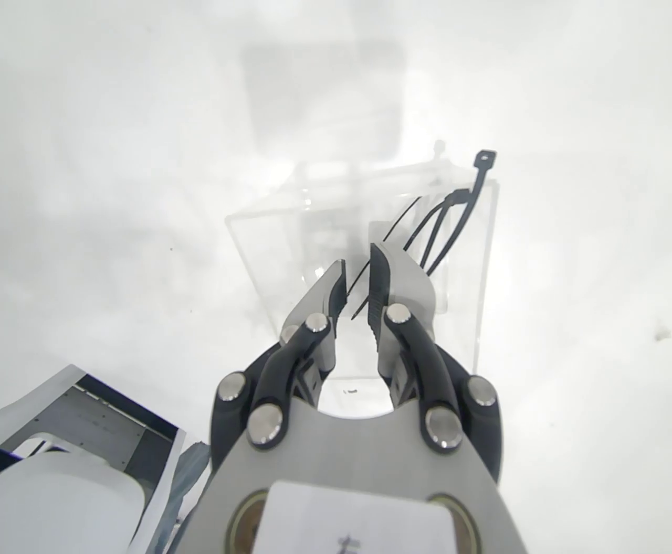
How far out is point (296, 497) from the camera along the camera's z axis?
4.5cm

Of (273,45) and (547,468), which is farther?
(547,468)

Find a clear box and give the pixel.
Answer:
(262, 245)

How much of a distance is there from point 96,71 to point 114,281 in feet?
0.411

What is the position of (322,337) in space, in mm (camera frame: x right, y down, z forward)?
(-12, 27, 80)

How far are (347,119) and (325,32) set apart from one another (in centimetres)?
3.0

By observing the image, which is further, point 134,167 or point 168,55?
point 134,167

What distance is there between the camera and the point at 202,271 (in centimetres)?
15.0

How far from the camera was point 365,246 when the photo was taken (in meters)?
0.131

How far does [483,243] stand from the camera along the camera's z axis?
12.4cm

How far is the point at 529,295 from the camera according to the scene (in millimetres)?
137

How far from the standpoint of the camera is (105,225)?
0.456ft

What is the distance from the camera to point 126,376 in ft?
0.703

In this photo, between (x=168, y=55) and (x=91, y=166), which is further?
(x=91, y=166)

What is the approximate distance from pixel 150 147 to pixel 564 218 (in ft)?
0.676

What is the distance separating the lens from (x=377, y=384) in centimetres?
18.9

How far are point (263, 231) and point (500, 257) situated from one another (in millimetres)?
132

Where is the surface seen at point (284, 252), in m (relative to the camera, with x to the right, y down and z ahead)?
(-0.042, -0.004, 0.138)
